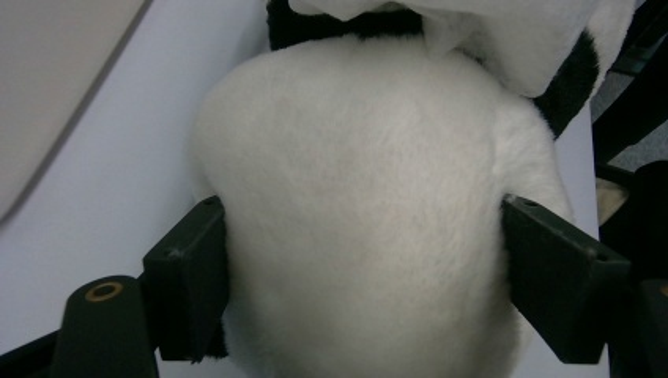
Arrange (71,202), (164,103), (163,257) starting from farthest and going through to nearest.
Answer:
(164,103)
(71,202)
(163,257)

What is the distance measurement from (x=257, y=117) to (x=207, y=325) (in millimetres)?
48

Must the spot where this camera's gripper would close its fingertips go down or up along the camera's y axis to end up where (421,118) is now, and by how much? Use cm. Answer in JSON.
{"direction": "up", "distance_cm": 2.4}

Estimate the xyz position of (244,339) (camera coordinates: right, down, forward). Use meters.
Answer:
(-0.022, 0.037, 0.084)

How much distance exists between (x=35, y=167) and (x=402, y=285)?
0.683ft

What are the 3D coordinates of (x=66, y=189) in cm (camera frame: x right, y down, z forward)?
(-14.8, 0.0, 18.7)

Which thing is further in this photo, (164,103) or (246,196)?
(164,103)

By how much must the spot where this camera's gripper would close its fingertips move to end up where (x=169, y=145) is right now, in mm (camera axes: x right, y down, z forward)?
(-106, -33, 87)

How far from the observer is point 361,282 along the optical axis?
71 mm

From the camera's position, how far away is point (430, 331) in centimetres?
7.2

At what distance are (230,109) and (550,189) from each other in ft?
0.283

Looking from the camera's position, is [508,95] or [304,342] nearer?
[304,342]

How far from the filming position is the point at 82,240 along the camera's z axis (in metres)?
0.179

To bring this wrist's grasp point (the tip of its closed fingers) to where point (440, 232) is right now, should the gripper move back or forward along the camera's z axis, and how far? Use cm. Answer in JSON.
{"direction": "back", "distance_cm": 3.9}

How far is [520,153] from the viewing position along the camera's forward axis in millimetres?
86

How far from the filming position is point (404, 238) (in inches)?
2.85

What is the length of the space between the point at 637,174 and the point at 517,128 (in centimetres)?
39.6

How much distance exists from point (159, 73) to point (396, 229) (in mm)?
207

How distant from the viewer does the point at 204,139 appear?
0.291ft

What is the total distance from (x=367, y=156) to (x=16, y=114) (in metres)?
0.184

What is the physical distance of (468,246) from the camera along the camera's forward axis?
0.076 metres

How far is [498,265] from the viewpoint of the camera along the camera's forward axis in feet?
0.264

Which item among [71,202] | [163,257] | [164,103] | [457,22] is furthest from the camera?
[164,103]

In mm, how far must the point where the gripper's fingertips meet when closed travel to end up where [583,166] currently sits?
177

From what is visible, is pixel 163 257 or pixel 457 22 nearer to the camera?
pixel 163 257

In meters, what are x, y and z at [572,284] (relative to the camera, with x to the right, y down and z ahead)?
(0.043, 0.017, 0.062)

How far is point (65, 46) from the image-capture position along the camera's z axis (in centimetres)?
17.7
